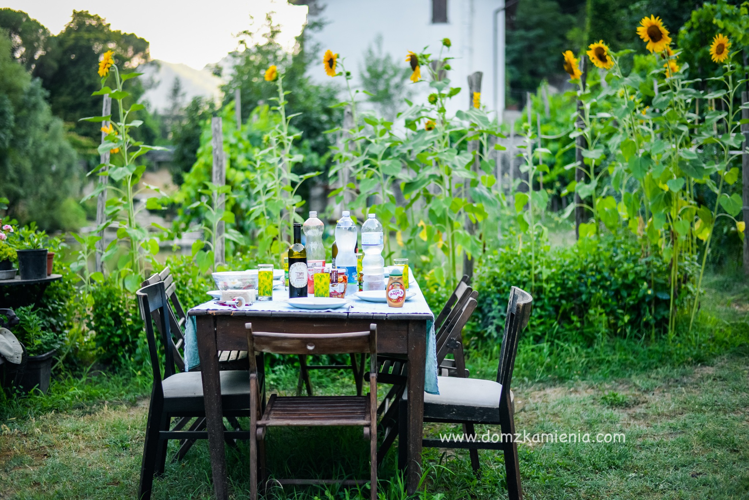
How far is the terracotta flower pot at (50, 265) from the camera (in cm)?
382.2
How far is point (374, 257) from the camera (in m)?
2.662
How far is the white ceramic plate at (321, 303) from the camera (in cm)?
227.7
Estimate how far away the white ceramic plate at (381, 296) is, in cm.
245.9
